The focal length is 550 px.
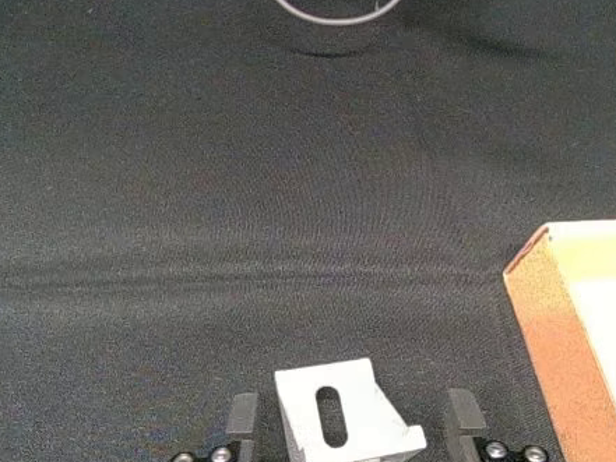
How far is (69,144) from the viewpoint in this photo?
244 millimetres

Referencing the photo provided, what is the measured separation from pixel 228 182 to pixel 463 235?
0.355 ft

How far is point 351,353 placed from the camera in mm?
210

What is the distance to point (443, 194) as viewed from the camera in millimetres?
260

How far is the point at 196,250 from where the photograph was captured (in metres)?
0.225

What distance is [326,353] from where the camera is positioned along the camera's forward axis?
209 mm

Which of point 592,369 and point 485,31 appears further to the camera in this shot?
point 485,31

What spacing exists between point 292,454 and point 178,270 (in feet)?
0.278

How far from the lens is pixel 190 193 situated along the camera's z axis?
0.239 meters

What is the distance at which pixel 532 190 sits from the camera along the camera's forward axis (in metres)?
0.269

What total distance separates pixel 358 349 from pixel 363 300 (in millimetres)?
21

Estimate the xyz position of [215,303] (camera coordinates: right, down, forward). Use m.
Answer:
(-0.036, 0.028, 0.213)

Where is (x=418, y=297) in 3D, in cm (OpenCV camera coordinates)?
(4.6, 2.8, 22.8)

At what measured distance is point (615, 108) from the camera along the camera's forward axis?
0.314 metres

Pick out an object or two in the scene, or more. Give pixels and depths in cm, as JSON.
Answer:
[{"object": "table", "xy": [147, 242], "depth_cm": 22.3}, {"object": "angle iron", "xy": [342, 427], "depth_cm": 19.6}]

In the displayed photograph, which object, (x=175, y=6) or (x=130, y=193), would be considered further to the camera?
(x=175, y=6)

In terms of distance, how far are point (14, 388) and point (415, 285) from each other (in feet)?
0.506
